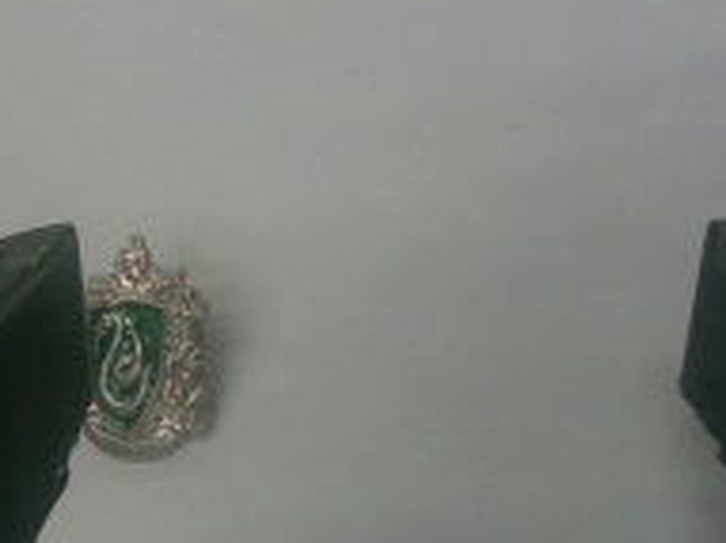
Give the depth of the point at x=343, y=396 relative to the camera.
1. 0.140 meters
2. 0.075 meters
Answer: 1.
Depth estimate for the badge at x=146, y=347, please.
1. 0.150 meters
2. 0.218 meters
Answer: 1.
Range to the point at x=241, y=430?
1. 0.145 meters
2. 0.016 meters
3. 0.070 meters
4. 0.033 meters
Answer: 1.
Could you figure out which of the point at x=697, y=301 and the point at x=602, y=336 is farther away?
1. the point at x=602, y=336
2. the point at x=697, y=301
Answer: 1.
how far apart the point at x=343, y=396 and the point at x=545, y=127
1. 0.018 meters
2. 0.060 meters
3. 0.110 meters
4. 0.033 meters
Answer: 2.
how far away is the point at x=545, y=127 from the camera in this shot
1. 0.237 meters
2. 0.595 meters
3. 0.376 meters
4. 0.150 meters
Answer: 4.
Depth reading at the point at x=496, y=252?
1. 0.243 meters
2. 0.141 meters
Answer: 2.
